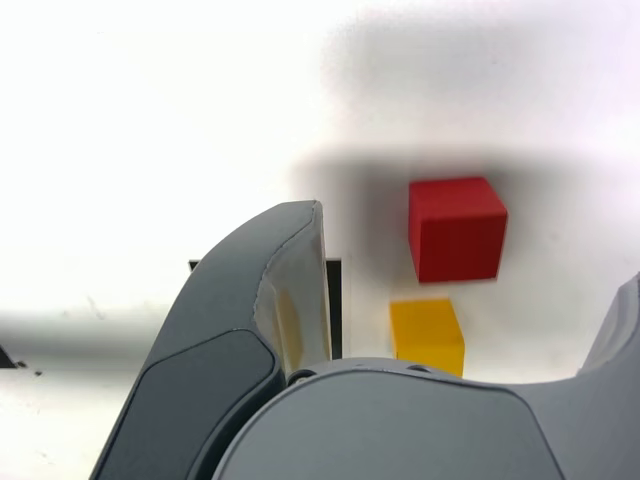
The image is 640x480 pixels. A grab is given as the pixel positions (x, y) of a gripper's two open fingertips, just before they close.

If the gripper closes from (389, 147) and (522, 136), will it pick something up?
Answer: No

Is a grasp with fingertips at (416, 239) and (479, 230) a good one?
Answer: No

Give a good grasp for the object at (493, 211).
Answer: [[379, 237], [518, 222]]

